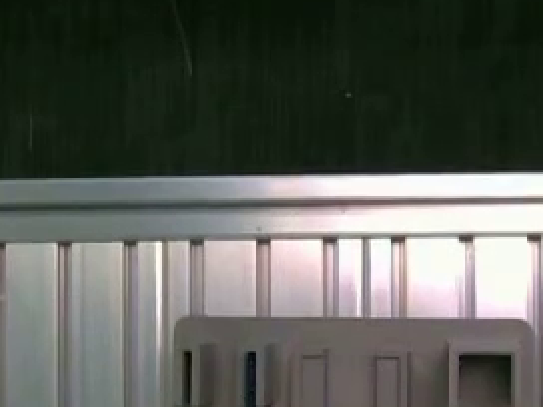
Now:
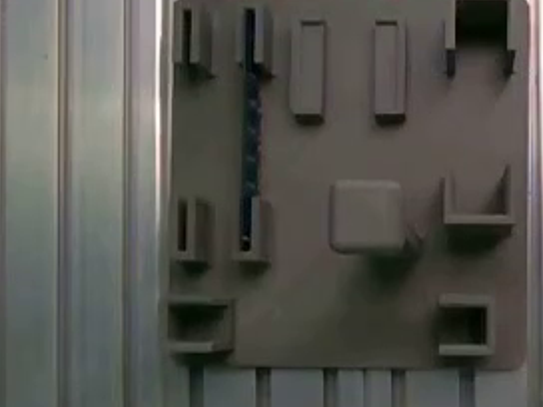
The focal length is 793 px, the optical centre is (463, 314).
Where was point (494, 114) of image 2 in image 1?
out of view
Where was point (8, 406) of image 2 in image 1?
out of view
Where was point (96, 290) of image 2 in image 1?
out of view
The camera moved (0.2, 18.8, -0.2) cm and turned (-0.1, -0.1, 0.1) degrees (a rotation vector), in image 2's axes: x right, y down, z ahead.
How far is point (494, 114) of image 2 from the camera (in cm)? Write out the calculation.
In image 1: out of view, so can't triangulate
Estimated depth ≈ 45.5 cm
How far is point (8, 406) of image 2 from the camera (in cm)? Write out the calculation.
In image 1: out of view, so can't triangulate
Estimated depth ≈ 46.3 cm
